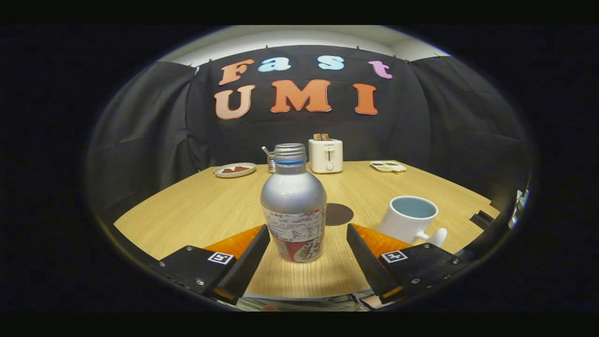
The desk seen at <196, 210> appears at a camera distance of 11.9 inches.
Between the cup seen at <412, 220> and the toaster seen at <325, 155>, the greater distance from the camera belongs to the toaster.
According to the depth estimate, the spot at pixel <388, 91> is 26.4 inches from the camera.
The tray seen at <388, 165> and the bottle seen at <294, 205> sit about 25.9 inches from each other.
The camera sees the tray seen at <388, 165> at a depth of 25.2 inches.
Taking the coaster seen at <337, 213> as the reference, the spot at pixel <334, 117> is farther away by 18.2 inches.
